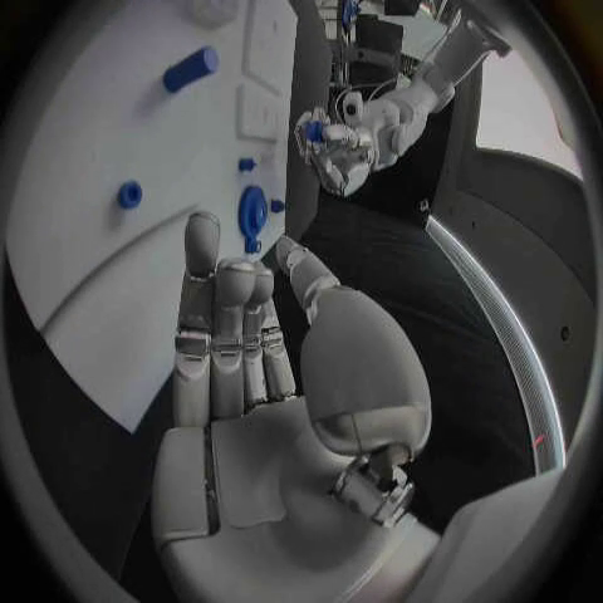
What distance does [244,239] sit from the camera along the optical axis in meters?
0.231

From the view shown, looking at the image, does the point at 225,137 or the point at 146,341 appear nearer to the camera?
the point at 146,341

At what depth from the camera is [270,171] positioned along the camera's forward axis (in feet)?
0.845

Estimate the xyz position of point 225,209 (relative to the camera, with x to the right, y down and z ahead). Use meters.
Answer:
(-0.082, -0.085, 0.176)

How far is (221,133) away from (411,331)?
114.0 cm

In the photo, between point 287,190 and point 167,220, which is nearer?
point 167,220

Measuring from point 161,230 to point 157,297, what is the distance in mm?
44

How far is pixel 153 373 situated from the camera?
4.59 inches

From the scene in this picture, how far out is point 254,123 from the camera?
0.565 ft

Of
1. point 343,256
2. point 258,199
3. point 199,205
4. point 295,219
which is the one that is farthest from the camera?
point 343,256

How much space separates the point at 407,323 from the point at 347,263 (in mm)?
612

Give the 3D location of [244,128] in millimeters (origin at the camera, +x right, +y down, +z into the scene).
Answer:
(-63, -166, 159)

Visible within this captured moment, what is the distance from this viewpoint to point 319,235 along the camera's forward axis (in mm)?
1633

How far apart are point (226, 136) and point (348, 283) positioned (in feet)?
3.580

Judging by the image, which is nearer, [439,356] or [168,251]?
[168,251]

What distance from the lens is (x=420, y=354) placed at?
78.2 cm

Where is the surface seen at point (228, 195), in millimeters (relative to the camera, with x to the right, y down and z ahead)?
(-79, -98, 173)

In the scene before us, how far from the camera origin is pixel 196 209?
133 mm

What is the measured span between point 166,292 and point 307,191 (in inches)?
19.94

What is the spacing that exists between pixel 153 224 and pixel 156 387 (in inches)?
4.64

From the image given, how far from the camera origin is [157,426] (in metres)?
0.128

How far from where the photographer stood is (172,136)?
0.276 ft

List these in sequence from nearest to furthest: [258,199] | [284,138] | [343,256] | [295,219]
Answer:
[258,199]
[284,138]
[295,219]
[343,256]
